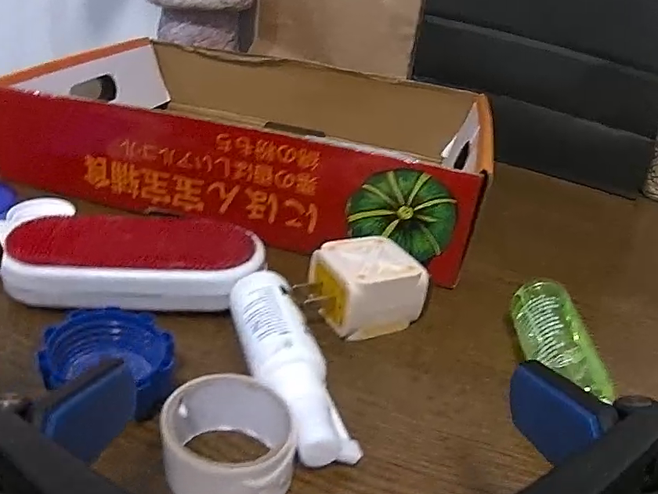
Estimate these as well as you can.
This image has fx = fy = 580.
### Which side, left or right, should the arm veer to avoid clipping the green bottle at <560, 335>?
left

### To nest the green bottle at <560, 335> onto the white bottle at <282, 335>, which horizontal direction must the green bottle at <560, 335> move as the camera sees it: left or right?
left

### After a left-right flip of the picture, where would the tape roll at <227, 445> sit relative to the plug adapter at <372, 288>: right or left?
right

